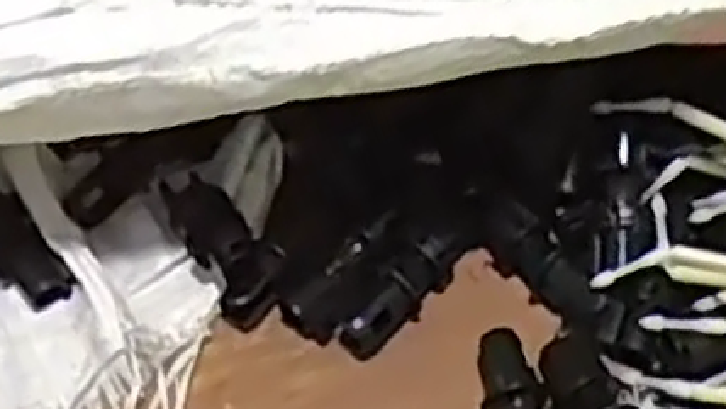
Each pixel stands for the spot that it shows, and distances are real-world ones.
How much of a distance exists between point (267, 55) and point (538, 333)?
16.0 centimetres

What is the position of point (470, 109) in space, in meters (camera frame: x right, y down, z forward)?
(0.042, -0.037, 0.486)

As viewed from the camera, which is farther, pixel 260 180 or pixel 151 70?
pixel 260 180

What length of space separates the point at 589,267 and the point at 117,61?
191mm

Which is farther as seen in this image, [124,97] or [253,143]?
[253,143]

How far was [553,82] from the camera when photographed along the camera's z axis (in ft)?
1.53

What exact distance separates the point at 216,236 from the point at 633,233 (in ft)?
0.51

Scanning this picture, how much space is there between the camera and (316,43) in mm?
387

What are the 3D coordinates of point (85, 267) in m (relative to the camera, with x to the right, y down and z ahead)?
(-0.105, 0.024, 0.477)

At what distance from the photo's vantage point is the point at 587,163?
469mm

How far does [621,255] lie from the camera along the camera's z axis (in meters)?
0.45

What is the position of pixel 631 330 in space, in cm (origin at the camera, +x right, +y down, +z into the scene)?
(9.8, 4.6, 44.9)

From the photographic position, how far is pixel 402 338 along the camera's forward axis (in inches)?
18.73

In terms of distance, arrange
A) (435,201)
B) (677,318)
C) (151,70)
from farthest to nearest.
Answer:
1. (435,201)
2. (677,318)
3. (151,70)

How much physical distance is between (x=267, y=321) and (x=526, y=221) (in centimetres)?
10.8

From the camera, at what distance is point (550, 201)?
47.9 cm

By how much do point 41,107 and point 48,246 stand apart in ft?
0.35

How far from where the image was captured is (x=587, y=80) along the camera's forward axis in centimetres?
46.2

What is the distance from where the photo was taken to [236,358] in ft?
1.54

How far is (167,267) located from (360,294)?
82mm

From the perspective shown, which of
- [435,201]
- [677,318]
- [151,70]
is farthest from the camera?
[435,201]

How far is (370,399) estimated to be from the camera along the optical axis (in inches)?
18.12
